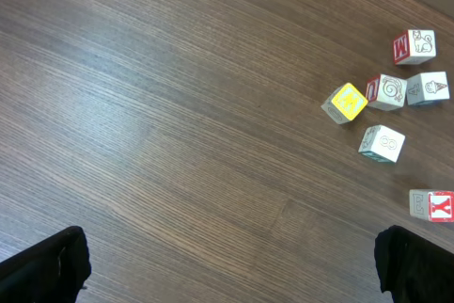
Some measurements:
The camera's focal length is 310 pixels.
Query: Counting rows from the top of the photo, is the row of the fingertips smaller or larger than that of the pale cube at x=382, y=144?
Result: larger
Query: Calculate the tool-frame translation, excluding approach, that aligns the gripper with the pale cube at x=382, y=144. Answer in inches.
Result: right by 5.9 inches / down by 2.9 inches
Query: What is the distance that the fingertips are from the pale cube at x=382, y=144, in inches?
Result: 10.4 inches
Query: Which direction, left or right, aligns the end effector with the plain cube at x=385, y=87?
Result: right
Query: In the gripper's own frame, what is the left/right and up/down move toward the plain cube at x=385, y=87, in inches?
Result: right by 6.1 inches / down by 0.9 inches
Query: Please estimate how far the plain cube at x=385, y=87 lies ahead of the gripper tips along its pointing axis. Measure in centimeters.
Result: 23.8 centimeters
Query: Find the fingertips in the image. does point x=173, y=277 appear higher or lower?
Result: lower
